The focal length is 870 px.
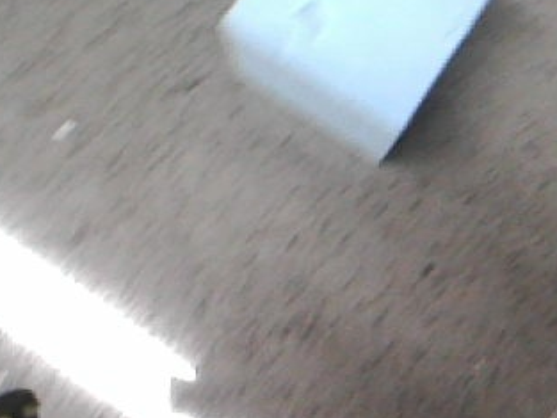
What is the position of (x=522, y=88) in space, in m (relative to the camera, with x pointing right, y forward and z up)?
(0.086, 0.307, 0.043)

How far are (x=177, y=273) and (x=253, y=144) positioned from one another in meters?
0.051

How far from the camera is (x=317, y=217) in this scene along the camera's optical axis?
30.2cm

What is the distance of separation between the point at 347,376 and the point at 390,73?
0.108 meters

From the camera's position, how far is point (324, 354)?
0.975 feet

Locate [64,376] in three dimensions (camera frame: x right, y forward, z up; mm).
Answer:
(-71, 297, -56)

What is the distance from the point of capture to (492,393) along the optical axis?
0.295 m

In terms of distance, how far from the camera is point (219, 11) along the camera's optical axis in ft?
1.017

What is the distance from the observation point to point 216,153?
0.305m

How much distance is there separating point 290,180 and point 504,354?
0.310 feet

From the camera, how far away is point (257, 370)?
11.68 inches

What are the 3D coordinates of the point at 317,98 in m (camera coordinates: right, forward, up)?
(0.012, 0.269, 0.034)

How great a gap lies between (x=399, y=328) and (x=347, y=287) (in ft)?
0.074

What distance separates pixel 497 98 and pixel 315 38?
90 millimetres

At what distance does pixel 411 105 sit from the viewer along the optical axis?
0.802ft

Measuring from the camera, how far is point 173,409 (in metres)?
0.296

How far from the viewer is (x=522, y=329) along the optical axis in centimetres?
29.8

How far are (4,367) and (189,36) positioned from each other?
12.9cm
